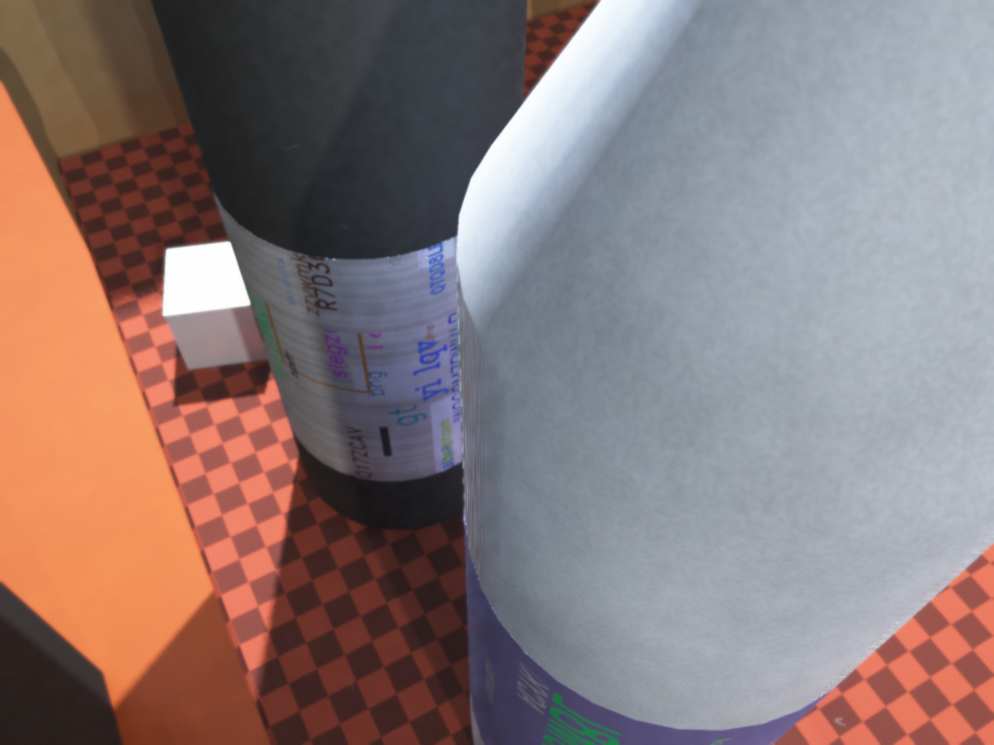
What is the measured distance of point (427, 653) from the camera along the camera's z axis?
31.7cm

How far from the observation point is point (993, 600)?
13.09 inches

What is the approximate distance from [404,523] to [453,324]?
11.6cm

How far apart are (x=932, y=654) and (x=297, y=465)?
25.6 cm

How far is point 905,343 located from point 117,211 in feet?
1.457

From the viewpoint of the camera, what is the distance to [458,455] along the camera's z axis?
314mm

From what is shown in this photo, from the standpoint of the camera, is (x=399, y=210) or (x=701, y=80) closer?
(x=701, y=80)

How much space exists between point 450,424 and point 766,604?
0.195 m

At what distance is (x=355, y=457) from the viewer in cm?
30.2

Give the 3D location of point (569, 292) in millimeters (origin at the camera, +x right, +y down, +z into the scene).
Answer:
(8, -9, 95)

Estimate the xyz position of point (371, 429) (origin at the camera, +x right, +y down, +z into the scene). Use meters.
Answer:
(-0.041, 0.019, 0.286)

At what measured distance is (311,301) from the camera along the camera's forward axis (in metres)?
0.237

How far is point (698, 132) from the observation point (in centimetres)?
8.2

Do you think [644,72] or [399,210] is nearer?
[644,72]

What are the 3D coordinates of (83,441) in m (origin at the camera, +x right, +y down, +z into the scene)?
(-0.523, 0.088, 1.100)

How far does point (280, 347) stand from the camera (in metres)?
0.268

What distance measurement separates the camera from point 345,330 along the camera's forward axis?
0.244 metres

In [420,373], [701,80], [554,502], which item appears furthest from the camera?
[420,373]

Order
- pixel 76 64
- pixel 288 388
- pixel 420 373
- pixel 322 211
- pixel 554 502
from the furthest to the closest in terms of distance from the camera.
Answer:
pixel 76 64
pixel 288 388
pixel 420 373
pixel 322 211
pixel 554 502

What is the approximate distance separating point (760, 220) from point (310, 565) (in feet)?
0.945

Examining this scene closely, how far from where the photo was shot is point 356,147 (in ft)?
0.633

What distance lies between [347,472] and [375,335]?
8.5 centimetres

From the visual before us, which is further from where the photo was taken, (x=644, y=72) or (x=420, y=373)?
(x=420, y=373)
